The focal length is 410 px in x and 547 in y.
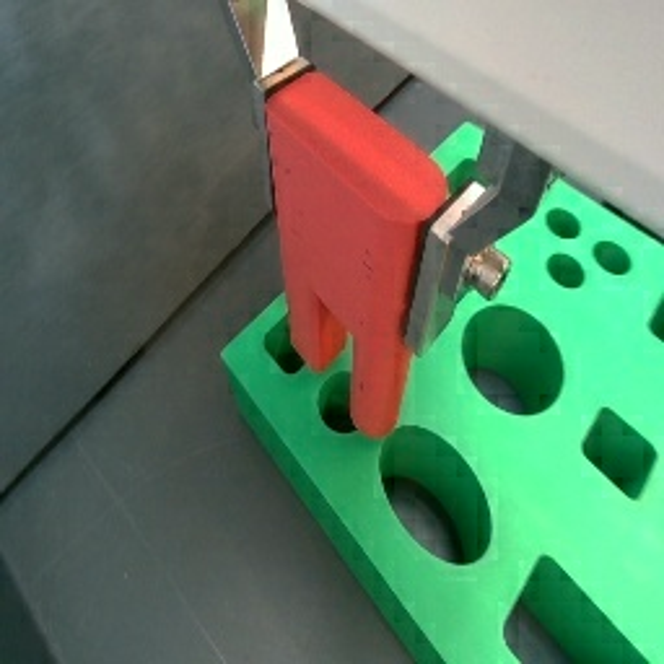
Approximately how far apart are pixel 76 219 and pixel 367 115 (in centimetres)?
21.2

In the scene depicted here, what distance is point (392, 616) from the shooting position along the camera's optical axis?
185mm

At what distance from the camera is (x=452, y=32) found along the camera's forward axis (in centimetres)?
6.8

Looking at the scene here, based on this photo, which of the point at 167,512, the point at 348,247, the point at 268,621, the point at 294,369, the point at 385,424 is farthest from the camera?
the point at 294,369

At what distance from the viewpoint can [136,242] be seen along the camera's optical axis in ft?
0.903

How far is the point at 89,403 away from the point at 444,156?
0.900 ft

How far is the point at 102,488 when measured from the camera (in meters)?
0.239

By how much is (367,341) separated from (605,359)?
0.147m

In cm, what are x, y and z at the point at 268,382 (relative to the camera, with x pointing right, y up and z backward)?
(-2.9, -1.9, -21.1)

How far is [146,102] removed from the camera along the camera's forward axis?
278 mm

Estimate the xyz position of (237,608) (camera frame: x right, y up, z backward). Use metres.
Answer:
(-0.045, -0.106, -0.209)

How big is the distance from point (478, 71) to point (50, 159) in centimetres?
26.9

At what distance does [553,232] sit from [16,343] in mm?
345

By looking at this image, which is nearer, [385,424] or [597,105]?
[597,105]

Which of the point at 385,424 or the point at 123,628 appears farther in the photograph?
the point at 123,628

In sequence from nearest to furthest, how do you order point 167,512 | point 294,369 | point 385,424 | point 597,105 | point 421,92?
1. point 597,105
2. point 385,424
3. point 167,512
4. point 294,369
5. point 421,92

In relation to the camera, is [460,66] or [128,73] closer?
[460,66]

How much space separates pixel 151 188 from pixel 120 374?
0.099 meters

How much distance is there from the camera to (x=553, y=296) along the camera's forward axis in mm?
230

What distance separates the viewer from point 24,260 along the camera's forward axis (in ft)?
0.787

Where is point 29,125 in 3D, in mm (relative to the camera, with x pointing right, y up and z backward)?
(-176, 94, -241)

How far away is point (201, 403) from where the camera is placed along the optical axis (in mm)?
263

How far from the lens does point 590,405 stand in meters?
0.199
